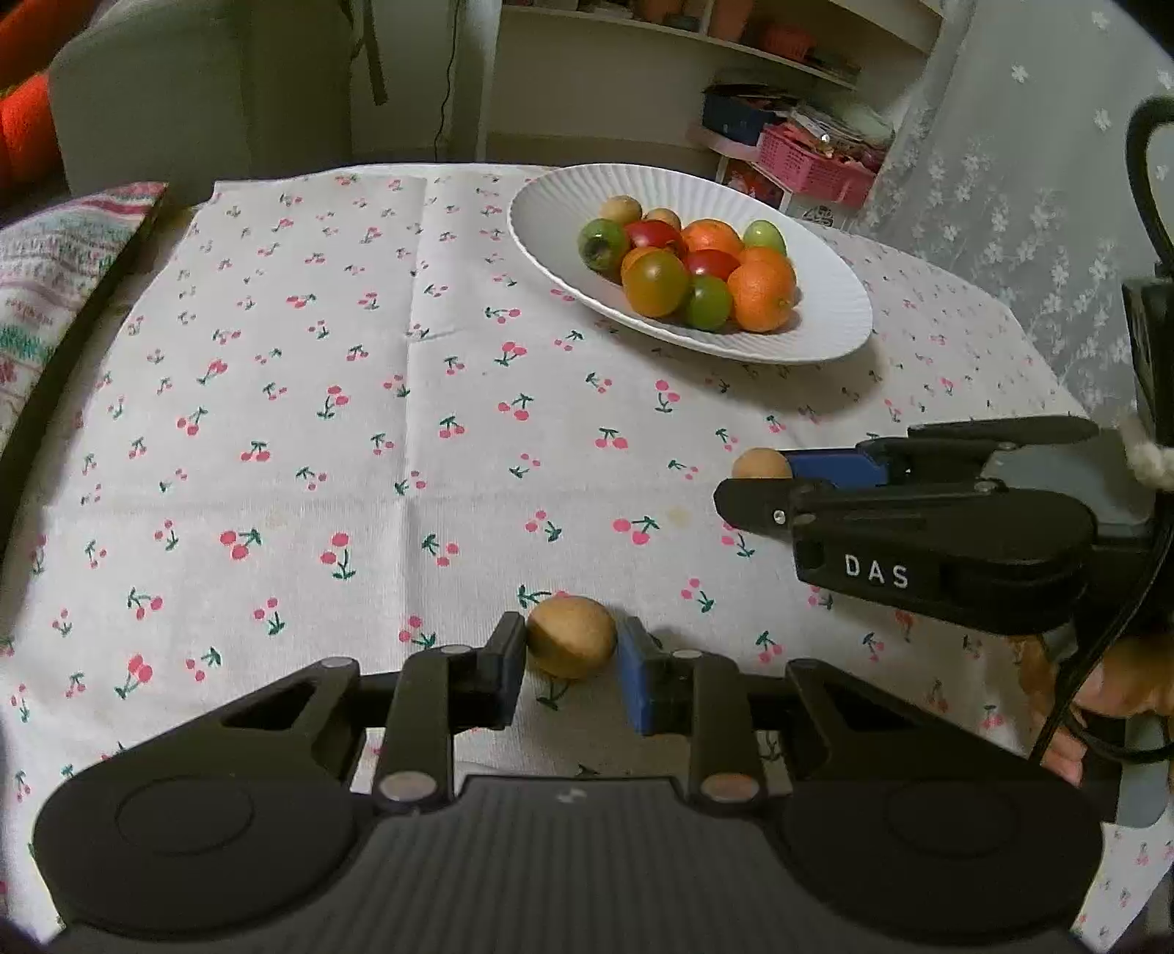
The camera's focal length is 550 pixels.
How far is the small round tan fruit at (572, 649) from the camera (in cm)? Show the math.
Real size ≈ 2.5 cm
Edges: (572, 595), (572, 682)
Size in the image = 682 − 595 = 87 px
Distance = focal length × real size ÷ size in the image = 550 × 2.5 ÷ 87 = 15.8 cm
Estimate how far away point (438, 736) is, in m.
0.073
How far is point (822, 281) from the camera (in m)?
0.291
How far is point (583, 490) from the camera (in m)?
0.213
